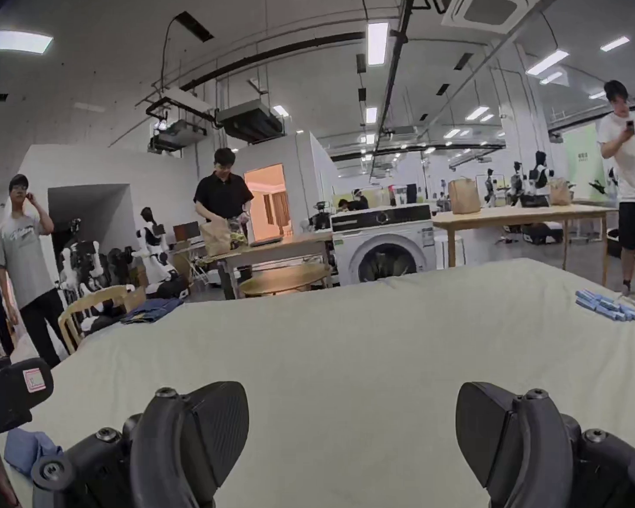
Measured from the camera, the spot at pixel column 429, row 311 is 0.60 m away.
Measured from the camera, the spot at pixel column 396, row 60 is 3.49 m away.
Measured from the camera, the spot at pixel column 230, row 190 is 2.09 m away.
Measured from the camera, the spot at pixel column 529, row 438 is 0.04 m away.
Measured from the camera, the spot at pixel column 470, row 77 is 4.68 m away.
